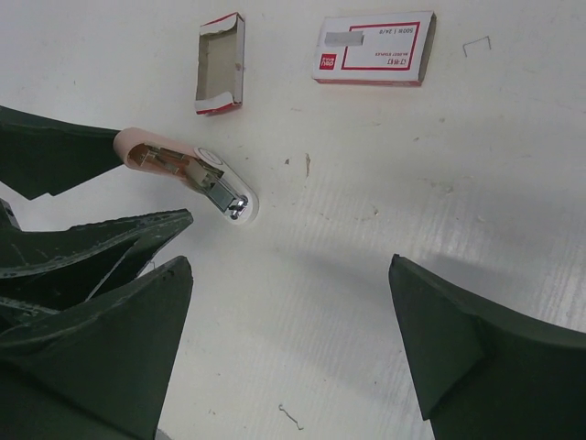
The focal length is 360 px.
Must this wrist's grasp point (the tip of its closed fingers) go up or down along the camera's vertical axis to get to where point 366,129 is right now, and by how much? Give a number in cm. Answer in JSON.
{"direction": "up", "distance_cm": 7.5}

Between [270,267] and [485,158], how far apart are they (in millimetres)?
146

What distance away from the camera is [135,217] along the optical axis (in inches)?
7.30

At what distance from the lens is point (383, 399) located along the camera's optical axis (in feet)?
0.660

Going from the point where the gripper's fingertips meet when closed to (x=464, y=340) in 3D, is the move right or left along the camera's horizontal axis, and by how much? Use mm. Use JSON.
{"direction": "right", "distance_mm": 43}

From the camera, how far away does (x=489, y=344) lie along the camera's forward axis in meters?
0.076

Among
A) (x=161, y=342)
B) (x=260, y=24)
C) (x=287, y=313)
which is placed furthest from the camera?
(x=260, y=24)

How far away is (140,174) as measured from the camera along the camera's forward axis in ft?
1.060

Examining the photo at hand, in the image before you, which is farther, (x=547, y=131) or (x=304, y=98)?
(x=304, y=98)

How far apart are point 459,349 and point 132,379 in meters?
0.086

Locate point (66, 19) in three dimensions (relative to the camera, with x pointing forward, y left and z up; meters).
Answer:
(0.415, 0.268, 0.239)

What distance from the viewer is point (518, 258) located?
17.4cm

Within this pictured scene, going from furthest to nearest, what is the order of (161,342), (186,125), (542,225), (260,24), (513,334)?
1. (186,125)
2. (260,24)
3. (542,225)
4. (161,342)
5. (513,334)

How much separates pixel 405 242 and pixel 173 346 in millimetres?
134

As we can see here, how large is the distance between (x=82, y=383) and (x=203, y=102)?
0.240 meters

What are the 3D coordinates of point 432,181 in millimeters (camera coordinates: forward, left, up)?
(197, -77, 23)

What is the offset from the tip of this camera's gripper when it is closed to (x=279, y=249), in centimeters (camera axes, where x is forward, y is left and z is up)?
(9.4, 0.9, -0.1)

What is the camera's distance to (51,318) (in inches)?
3.26

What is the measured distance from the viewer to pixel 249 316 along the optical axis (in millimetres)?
251

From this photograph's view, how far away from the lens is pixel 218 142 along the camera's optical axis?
279mm

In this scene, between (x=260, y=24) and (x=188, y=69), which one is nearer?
(x=260, y=24)

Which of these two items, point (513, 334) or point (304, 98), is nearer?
point (513, 334)

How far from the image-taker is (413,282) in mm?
123

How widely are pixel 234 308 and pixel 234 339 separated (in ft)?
0.073

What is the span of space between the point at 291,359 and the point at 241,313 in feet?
0.163

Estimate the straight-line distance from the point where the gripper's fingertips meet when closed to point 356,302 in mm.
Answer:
81

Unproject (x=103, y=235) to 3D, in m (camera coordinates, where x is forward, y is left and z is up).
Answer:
(0.167, 0.090, -0.006)
